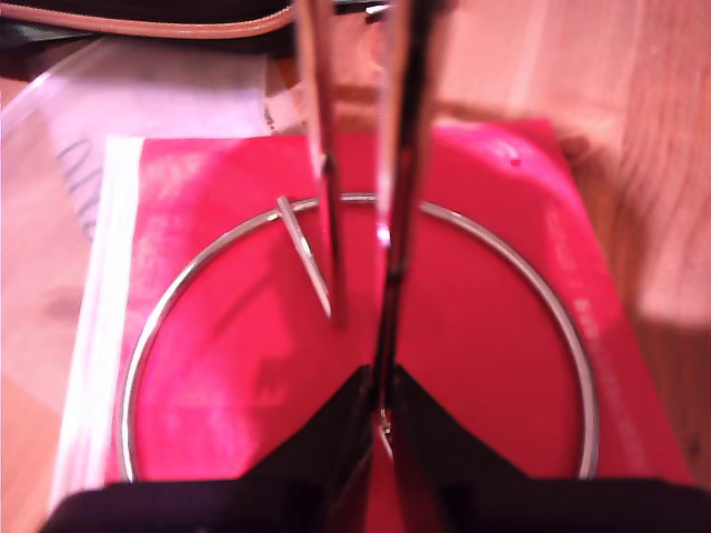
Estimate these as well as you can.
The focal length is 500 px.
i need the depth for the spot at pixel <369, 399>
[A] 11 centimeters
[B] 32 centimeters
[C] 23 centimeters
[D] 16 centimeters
A
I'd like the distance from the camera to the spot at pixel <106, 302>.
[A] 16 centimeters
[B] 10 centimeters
A
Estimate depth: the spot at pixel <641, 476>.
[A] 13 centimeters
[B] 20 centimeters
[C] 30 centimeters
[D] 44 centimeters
A
